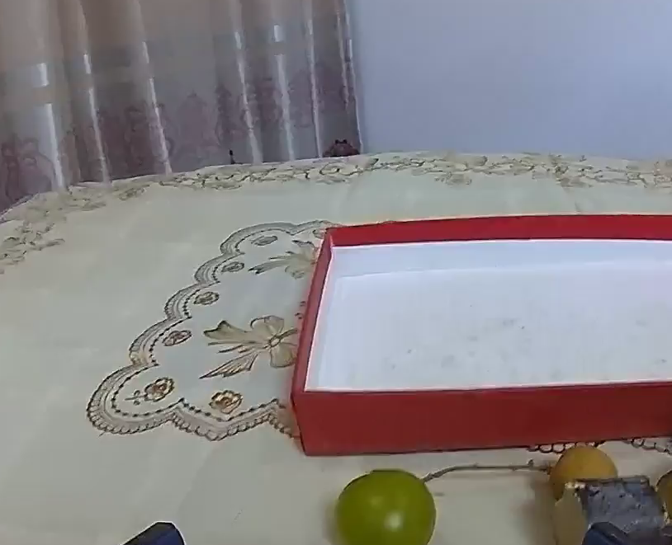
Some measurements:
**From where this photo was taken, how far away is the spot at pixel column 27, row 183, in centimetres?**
92 cm

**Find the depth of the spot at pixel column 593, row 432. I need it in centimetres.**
24 cm

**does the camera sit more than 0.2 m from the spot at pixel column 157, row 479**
yes

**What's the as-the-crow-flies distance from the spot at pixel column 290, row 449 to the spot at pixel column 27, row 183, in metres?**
0.84 m

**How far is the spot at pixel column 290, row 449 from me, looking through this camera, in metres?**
0.26 m

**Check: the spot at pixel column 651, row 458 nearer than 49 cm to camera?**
yes

